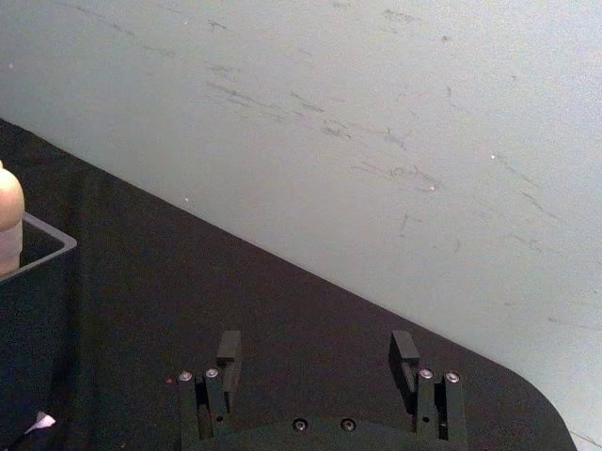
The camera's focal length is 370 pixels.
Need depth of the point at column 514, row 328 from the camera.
Approximately 40.8 centimeters.
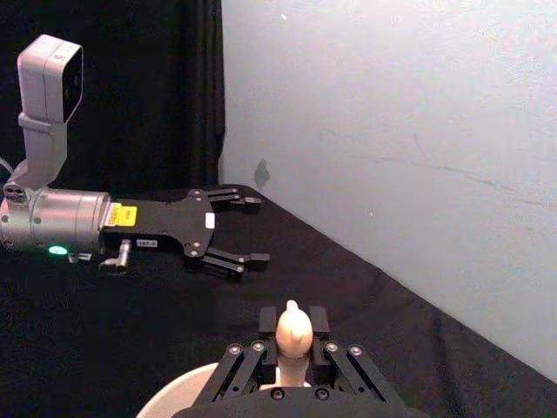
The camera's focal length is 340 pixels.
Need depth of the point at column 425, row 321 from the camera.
Approximately 41.4 centimeters.
